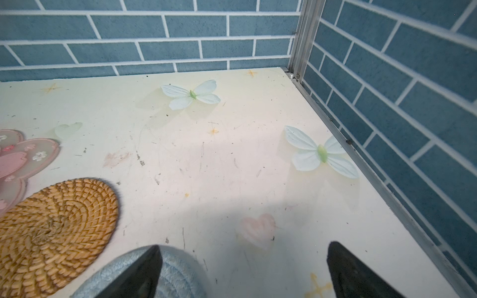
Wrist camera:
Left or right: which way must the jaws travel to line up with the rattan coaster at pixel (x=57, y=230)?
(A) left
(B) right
A
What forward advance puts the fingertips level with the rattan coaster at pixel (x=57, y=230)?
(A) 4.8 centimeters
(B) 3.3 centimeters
A
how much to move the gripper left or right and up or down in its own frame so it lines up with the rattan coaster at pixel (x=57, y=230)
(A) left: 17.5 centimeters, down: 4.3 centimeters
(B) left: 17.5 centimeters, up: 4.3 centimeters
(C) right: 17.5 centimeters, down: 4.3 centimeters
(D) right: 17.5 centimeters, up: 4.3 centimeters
A
